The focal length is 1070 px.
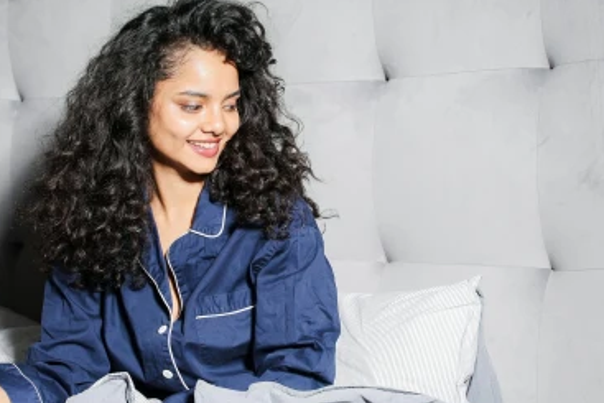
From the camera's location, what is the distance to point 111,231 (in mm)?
1665

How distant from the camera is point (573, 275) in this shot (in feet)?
5.31

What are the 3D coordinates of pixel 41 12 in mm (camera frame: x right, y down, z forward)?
(-541, -394, 2223)

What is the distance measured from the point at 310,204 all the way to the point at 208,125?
0.22 metres

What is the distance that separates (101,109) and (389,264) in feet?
1.78

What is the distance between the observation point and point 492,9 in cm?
168

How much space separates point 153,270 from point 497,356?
1.80 feet

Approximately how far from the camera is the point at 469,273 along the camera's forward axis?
171 cm

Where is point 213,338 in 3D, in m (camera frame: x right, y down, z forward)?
(-0.13, 0.20, 1.60)

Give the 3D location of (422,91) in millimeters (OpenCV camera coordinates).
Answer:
(196, -180, 1748)

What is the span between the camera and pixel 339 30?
72.1 inches

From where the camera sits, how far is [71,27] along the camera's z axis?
7.13 ft

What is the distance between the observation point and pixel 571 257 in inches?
63.6

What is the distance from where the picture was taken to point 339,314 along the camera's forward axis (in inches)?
67.4

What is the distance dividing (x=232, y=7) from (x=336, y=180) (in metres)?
0.35

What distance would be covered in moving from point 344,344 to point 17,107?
40.1 inches

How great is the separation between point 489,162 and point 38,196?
100 cm

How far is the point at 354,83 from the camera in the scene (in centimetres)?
183
